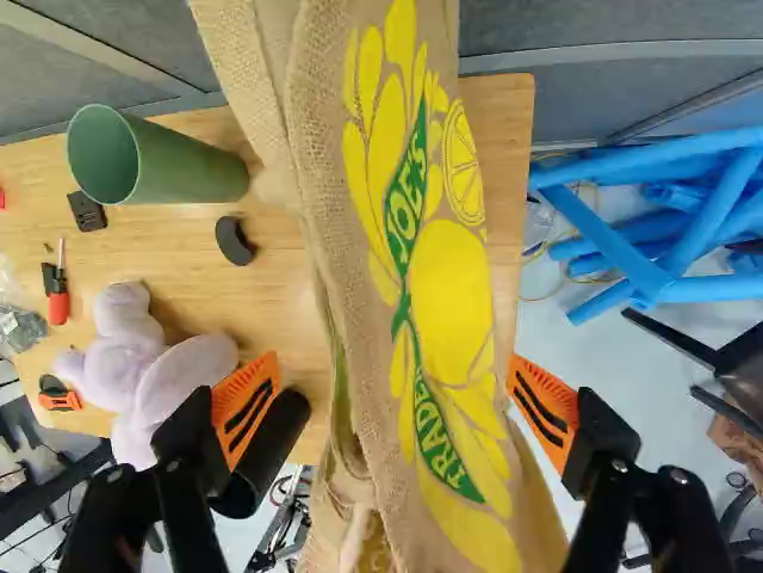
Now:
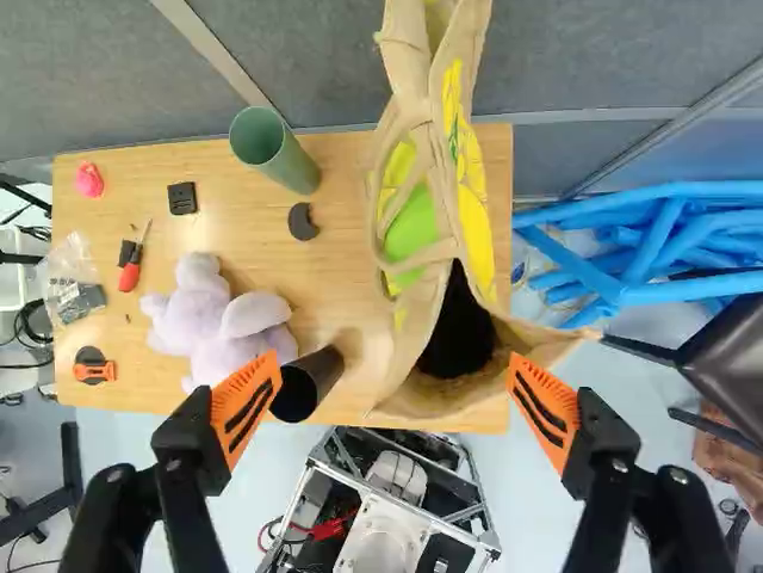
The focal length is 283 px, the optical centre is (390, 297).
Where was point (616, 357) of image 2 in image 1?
[642, 334]
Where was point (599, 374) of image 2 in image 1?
[619, 351]
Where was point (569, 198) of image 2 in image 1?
[615, 144]
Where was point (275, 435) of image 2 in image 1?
hidden
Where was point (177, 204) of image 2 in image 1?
[83, 218]
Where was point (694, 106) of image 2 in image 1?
out of view
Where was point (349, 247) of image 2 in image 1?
[300, 273]
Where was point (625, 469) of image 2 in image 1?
on the gripper
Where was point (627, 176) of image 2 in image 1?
[697, 120]
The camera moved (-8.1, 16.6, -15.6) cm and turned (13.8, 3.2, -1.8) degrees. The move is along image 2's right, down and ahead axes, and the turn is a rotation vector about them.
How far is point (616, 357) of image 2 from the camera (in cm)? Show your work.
In image 1: (642, 334)
Lens distortion: small
With the camera's turn undone = (642, 334) rotated by (-13.8, -3.2, 1.8) degrees = (628, 411)
Parallax in y = 411 - 357 = 54 px
Pixels from centre = 411 - 297 = 114 px
Depth = (focal length * move down - pixels from centre * move ahead) / parallax = (283 * 16.6 - 114 * (-15.6)) / 54 = (4697.8 - (-1778.4)) / 54 = 6476.2 / 54 = 119.9 cm
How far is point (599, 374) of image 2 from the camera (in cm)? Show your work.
In image 1: (619, 351)
Lens distortion: small
With the camera's turn undone = (619, 351) rotated by (-13.8, -3.2, 1.8) degrees = (608, 430)
Parallax in y = 430 - 374 = 56 px
Pixels from centre = 430 - 297 = 133 px
Depth = (focal length * move down - pixels from centre * move ahead) / parallax = (283 * 16.6 - 133 * (-15.6)) / 56 = (4697.8 - (-2074.8)) / 56 = 6772.6 / 56 = 120.9 cm
